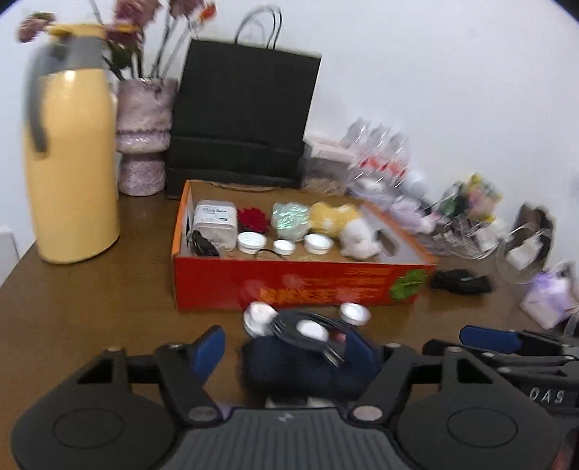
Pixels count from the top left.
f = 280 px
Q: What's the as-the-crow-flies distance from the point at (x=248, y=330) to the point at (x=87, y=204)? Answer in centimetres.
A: 25.5
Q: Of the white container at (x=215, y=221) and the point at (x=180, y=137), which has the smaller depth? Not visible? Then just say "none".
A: white container at (x=215, y=221)
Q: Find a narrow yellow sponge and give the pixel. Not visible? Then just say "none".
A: none
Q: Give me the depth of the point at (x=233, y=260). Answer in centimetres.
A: 25.6
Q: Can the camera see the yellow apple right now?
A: no
